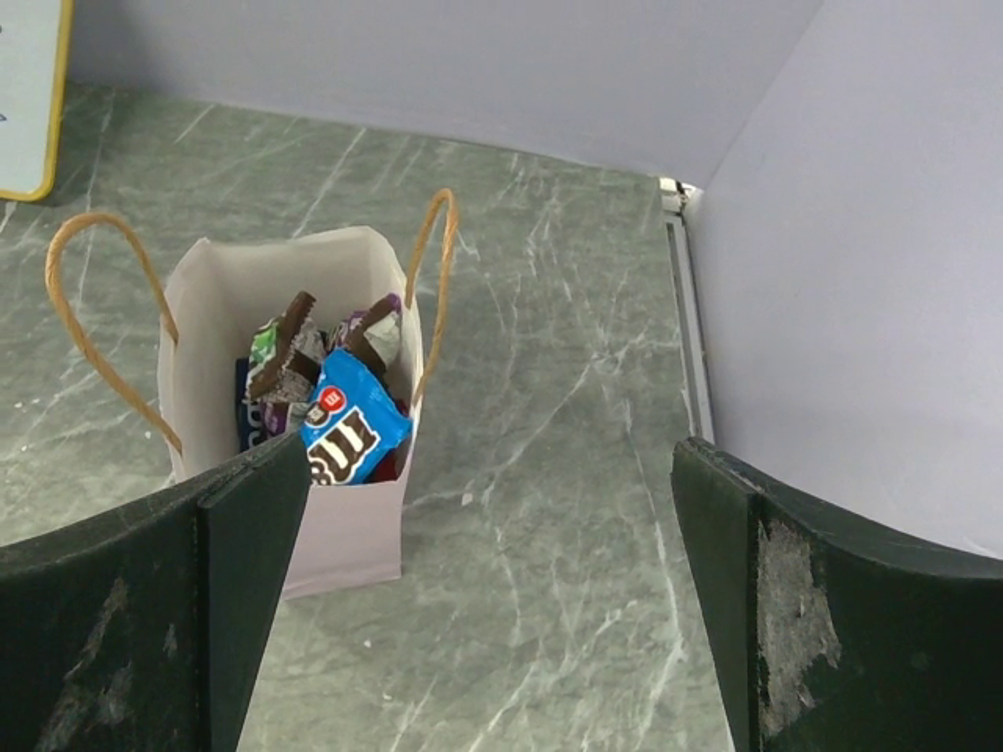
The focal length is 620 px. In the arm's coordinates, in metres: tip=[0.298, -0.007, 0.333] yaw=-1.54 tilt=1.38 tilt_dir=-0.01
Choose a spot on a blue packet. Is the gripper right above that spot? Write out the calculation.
Blue packet: at (353, 426)
Going straight down, the gripper lands at: (425, 613)
Offset right in the picture ≈ -0.049 m
Offset up in the picture ≈ 0.066 m
Picture right, in the arm's axes = (cos(yaw), sin(yaw)) = (cos(-1.54), sin(-1.54)) = (0.031, -1.000)
Picture up, in the arm's axes = (-sin(yaw), cos(yaw)) = (1.000, 0.031)
Move = offset right × picture right + offset up × picture up = -0.049 × (0.031, -1.000) + 0.066 × (1.000, 0.031) = (0.064, 0.051) m
Target = tip + move = (0.298, -0.007) + (0.064, 0.051) = (0.362, 0.044) m
Length of the move = √(0.064² + 0.051²) = 0.082 m
Lined up (within 0.02 m)? 0.082 ≥ 0.02, so no
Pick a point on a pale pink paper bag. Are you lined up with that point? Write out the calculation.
Pale pink paper bag: at (224, 289)
Going straight down, the gripper lands at: (425, 613)
Offset right in the picture ≈ -0.125 m
Offset up in the picture ≈ 0.138 m
Picture right, in the arm's axes = (cos(yaw), sin(yaw)) = (cos(-1.54), sin(-1.54)) = (0.031, -1.000)
Picture up, in the arm's axes = (-sin(yaw), cos(yaw)) = (1.000, 0.031)
Move = offset right × picture right + offset up × picture up = -0.125 × (0.031, -1.000) + 0.138 × (1.000, 0.031) = (0.134, 0.129) m
Target = tip + move = (0.298, -0.007) + (0.134, 0.129) = (0.432, 0.122) m
Length of the move = √(0.134² + 0.129²) = 0.186 m
Lined up (within 0.02 m)? 0.186 ≥ 0.02, so no
